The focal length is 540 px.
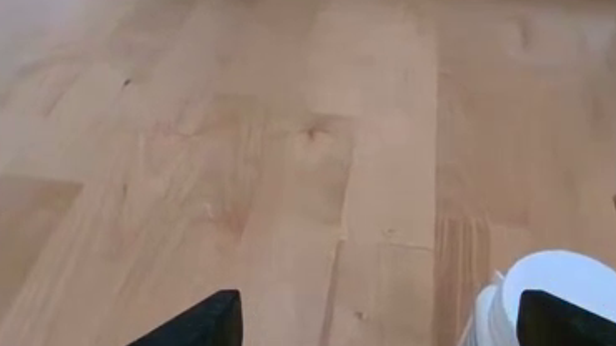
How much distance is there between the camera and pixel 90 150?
313 mm

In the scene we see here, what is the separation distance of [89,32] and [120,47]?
35 millimetres

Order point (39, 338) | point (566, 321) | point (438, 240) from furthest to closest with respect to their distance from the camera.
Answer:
point (438, 240)
point (39, 338)
point (566, 321)

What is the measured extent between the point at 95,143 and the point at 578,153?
0.910 feet

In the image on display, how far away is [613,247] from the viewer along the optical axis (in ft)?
0.84

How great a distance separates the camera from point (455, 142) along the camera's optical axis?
1.029 feet

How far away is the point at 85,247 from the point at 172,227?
4.2 centimetres

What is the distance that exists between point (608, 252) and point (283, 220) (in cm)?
16.0

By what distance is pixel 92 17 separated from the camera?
424 mm

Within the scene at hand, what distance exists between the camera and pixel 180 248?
10.24 inches

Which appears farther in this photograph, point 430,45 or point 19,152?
point 430,45

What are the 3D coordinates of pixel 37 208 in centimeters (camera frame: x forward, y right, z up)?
(28.1, -13.9, -1.9)

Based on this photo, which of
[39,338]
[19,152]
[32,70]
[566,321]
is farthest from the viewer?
[32,70]

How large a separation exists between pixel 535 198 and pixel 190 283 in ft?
0.59

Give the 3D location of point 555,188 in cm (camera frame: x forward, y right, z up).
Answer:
(28.5, 13.3, -0.9)

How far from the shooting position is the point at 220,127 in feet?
1.07

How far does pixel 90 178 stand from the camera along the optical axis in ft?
0.97

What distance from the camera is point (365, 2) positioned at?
0.43 meters

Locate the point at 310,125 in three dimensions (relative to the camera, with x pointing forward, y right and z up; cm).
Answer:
(32.7, 0.2, 2.8)

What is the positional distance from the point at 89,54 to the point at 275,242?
21.7 centimetres

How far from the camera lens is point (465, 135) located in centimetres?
31.8

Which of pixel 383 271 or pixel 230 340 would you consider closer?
pixel 230 340

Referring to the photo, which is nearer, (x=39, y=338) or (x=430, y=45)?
(x=39, y=338)
